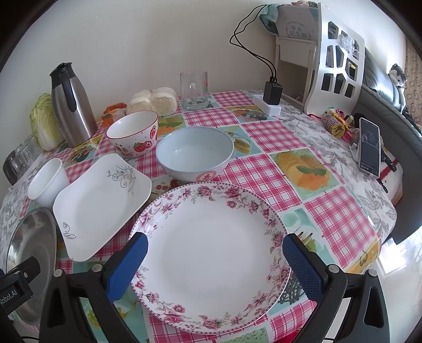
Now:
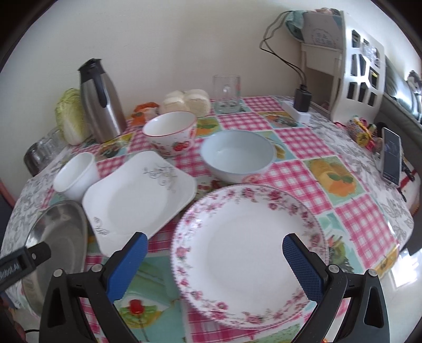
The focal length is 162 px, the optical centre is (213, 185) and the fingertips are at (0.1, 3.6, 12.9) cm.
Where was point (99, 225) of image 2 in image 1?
[67, 230]
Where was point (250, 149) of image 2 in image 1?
[210, 146]
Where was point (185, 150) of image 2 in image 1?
[147, 150]
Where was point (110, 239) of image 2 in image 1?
[76, 243]
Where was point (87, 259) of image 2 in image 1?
[58, 264]
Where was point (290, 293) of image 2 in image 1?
[251, 296]
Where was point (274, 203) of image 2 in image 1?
[233, 200]
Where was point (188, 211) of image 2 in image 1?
[143, 213]
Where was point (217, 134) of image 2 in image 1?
[174, 133]
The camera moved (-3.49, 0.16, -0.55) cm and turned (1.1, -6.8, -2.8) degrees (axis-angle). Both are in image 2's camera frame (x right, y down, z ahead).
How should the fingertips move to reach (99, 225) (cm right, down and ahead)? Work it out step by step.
In image 1: (67, 230)
Lens distortion: too large to triangulate
Depth by eye ≈ 19.6 cm
Right of the camera ≈ -17.4 cm
Down from the camera ≈ 6.0 cm
From the fingertips = (right, down, depth) - fingertips = (-17.4, 6.0, 19.6) - (0.1, 3.6, 12.9) = (-17.5, 2.4, 6.7) cm
Would closing now pinch that exact spot? no
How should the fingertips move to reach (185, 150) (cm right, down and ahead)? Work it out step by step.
In image 1: (147, 150)
Lens distortion: too large to triangulate
Depth by eye ≈ 32.0 cm
Right of the camera ≈ -5.9 cm
Down from the camera ≈ -7.1 cm
From the fingertips = (right, down, depth) - fingertips = (-5.9, -7.1, 32.0) - (0.1, 3.6, 12.9) = (-6.0, -10.7, 19.1) cm
Would closing now pinch that exact spot? no
